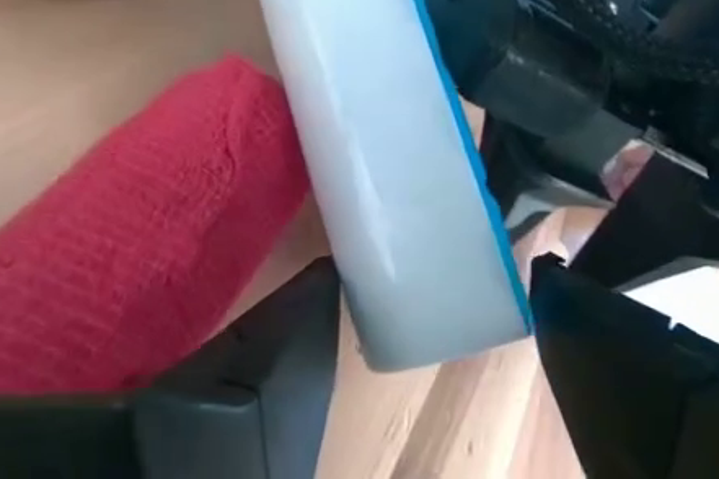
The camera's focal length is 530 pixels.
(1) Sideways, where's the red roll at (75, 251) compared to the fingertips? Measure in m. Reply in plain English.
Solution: The left-right offset of the red roll at (75, 251) with respect to the end effector is 0.062 meters to the left.
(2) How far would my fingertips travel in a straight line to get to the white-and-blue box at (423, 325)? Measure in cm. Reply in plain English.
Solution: Right now, the white-and-blue box at (423, 325) is 1.3 centimeters from the gripper tips.
